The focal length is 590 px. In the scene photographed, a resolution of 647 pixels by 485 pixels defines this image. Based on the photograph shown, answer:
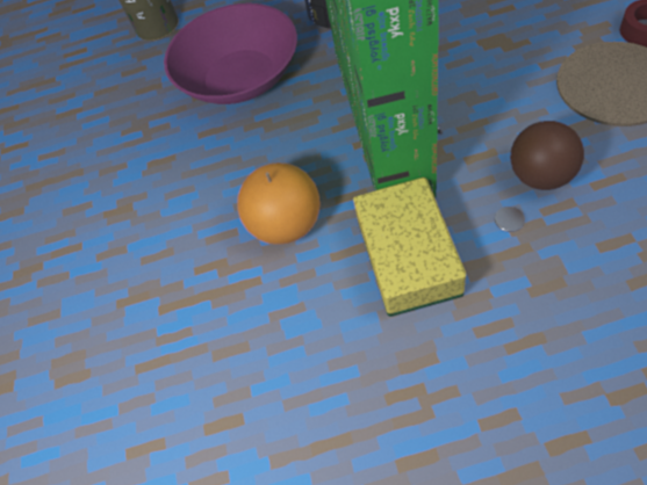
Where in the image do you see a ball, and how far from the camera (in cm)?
(547,154), 45.2 cm

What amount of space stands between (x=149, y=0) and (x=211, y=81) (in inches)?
4.58

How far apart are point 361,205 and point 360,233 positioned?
3.8 cm

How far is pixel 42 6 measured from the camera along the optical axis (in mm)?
750

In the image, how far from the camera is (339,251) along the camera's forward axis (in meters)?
0.497

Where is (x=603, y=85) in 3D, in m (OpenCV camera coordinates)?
(0.258, -0.145, 0.538)

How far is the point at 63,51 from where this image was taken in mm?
695

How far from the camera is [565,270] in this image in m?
0.456

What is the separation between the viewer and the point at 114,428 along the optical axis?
0.449 meters

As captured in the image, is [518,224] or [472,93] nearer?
[518,224]

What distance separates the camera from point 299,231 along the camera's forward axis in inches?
18.71

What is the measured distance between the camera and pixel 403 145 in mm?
441

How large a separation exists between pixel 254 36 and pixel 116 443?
0.428m

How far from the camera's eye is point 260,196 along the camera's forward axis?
462 mm

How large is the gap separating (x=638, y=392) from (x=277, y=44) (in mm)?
463

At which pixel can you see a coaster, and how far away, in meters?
(618, 84), 0.536 meters

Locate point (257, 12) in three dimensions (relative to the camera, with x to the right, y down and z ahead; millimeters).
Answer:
(-71, -247, 622)

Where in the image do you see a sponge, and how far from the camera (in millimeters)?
[409,247], 445 millimeters
